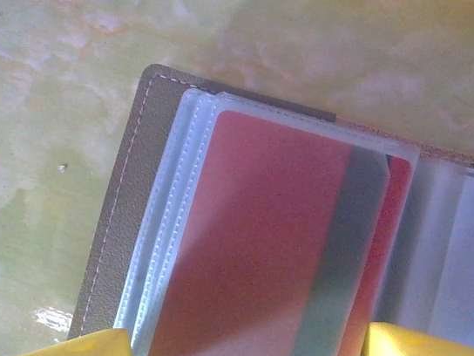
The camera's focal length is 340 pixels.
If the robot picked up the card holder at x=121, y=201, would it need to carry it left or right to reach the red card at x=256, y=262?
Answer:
Right
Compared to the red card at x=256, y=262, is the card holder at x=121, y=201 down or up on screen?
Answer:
Up
